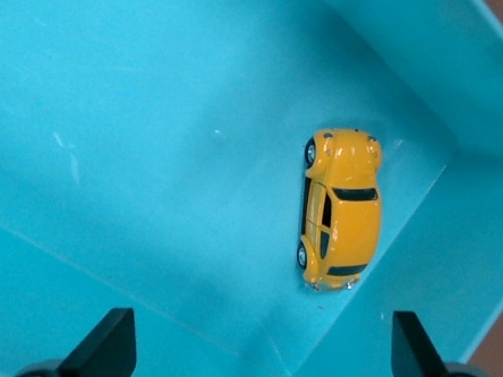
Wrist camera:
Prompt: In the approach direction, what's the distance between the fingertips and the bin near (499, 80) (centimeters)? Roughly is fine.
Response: 9

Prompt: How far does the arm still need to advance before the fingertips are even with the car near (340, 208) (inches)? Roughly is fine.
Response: 4

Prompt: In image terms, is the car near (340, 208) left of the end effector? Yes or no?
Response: No

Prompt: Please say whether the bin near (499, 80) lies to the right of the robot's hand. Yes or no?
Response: Yes

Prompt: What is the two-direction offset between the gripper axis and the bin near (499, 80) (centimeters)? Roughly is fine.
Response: 12 to the right and 9 up

